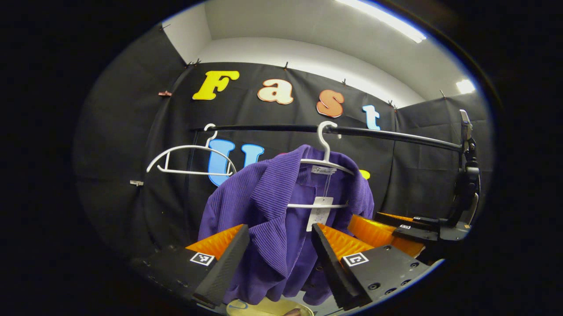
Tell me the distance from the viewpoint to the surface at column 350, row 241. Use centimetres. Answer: Depth: 9.3 centimetres.
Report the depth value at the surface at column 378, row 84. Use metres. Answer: It's 1.119 metres away.
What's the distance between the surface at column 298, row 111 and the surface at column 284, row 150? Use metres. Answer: Close to 0.302 metres.
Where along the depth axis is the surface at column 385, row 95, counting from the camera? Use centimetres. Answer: The surface at column 385, row 95 sits about 109.4 centimetres away.
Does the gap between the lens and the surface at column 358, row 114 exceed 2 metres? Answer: no
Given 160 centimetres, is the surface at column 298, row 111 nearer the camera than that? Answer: yes
